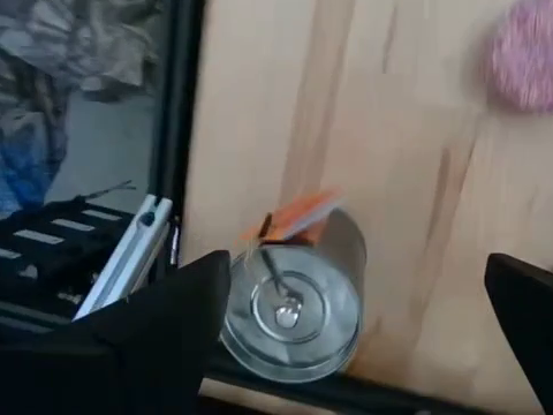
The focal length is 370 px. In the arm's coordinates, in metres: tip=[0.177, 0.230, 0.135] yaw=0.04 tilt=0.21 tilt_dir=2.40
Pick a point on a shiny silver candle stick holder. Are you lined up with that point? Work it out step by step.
Shiny silver candle stick holder: pixel (296, 304)
Going straight down, the gripper lands at: (375, 187)
Error right in the picture: about -0.035 m
Error up in the picture: about -0.043 m
Picture right, in the arm's axes = (cos(yaw), sin(yaw)) = (cos(0.04), sin(0.04)) = (0.999, 0.040)
Picture up, in the arm's axes = (-sin(yaw), cos(yaw)) = (-0.040, 0.999)
Move = error right * picture right + error up * picture up = -0.035 * (0.999, 0.040) + (-0.043) * (-0.040, 0.999) = (-0.033, -0.044) m
Goal = tip + move = (0.177, 0.230) + (-0.033, -0.044) = (0.144, 0.186) m
Length of the move = sqrt((-0.033)^2 + (-0.044)^2) = 0.055 m
Lined up (within 0.02 m)? 0.055 >= 0.02, so no
